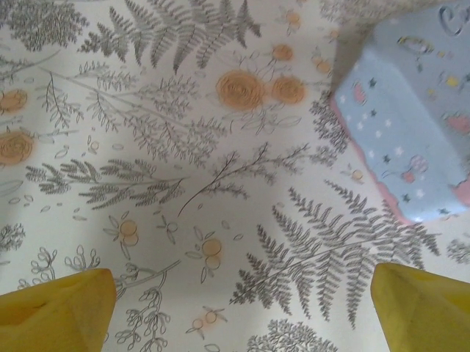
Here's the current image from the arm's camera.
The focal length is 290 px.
1. Tell me whether the pale blue tin at (411, 125) is left or right of the end effector. Return JSON.
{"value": "right"}
